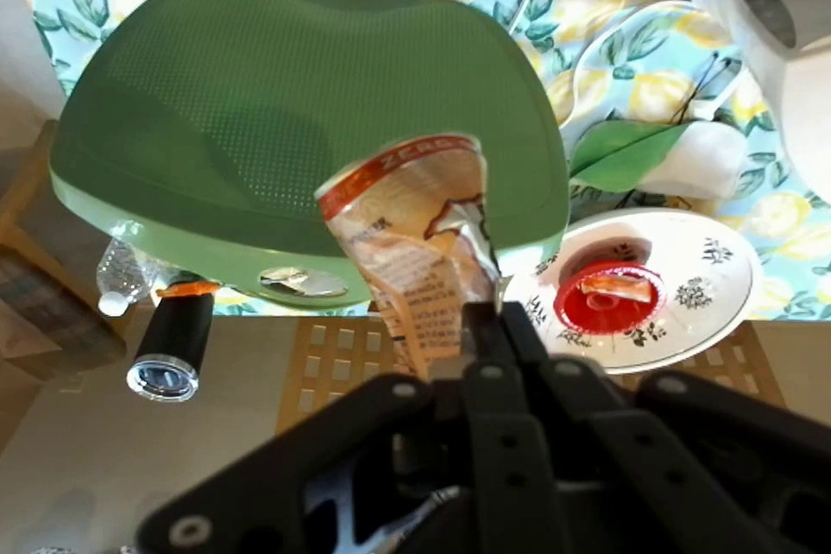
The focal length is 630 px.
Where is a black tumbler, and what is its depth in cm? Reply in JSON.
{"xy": [162, 376], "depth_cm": 85.7}
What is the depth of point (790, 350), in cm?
151.8
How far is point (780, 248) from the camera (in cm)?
87.3
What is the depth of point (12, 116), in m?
1.700
